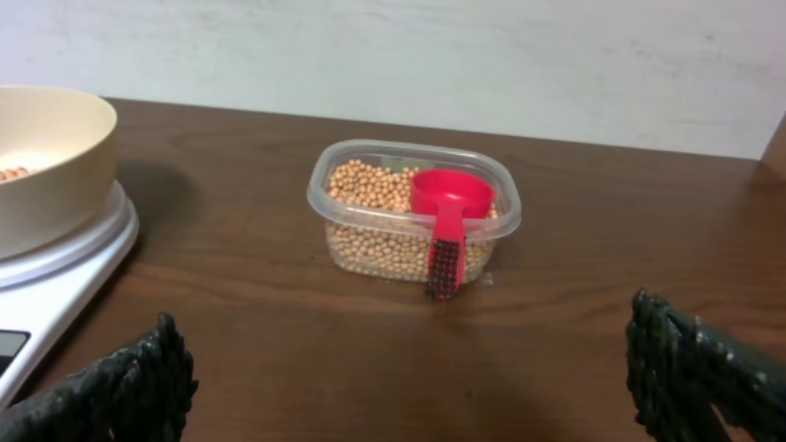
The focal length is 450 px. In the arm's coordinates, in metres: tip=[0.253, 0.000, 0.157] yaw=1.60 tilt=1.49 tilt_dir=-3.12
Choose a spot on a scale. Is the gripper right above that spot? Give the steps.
Scale: at (29, 291)
Where the gripper would land: below the image
Error right in the image ≈ -0.217 m
Error up in the image ≈ 0.142 m
Image right, in the arm's axes = (cos(yaw), sin(yaw)) = (cos(1.60), sin(1.60)) = (-0.029, 1.000)
Image up, in the arm's axes = (-sin(yaw), cos(yaw)) = (-1.000, -0.029)
Move = error right * image right + error up * image up = -0.217 * (-0.029, 1.000) + 0.142 * (-1.000, -0.029) = (-0.136, -0.221) m
Target = tip + move = (0.253, 0.000) + (-0.136, -0.221) = (0.117, -0.221) m
Distance to move = sqrt((-0.136)^2 + (-0.221)^2) = 0.259 m
Lined up (within 0.02 m)? 0.259 >= 0.02, so no
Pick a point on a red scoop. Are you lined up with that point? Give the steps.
Red scoop: at (461, 190)
Where the gripper would land: below the image
Error right in the image ≈ 0.060 m
Error up in the image ≈ 0.247 m
Image right, in the arm's axes = (cos(yaw), sin(yaw)) = (cos(1.60), sin(1.60)) = (-0.029, 1.000)
Image up, in the arm's axes = (-sin(yaw), cos(yaw)) = (-1.000, -0.029)
Move = error right * image right + error up * image up = 0.060 * (-0.029, 1.000) + 0.247 * (-1.000, -0.029) = (-0.249, 0.053) m
Target = tip + move = (0.253, 0.000) + (-0.249, 0.053) = (0.004, 0.053) m
Distance to move = sqrt((-0.249)^2 + 0.053^2) = 0.255 m
Lined up (within 0.02 m)? 0.255 >= 0.02, so no
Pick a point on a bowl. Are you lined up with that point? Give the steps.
Bowl: at (40, 128)
Where the gripper would land: below the image
Error right in the image ≈ -0.281 m
Error up in the image ≈ 0.265 m
Image right, in the arm's axes = (cos(yaw), sin(yaw)) = (cos(1.60), sin(1.60)) = (-0.029, 1.000)
Image up, in the arm's axes = (-sin(yaw), cos(yaw)) = (-1.000, -0.029)
Move = error right * image right + error up * image up = -0.281 * (-0.029, 1.000) + 0.265 * (-1.000, -0.029) = (-0.257, -0.289) m
Target = tip + move = (0.253, 0.000) + (-0.257, -0.289) = (-0.004, -0.289) m
Distance to move = sqrt((-0.257)^2 + (-0.289)^2) = 0.387 m
Lined up (within 0.02 m)? 0.387 >= 0.02, so no
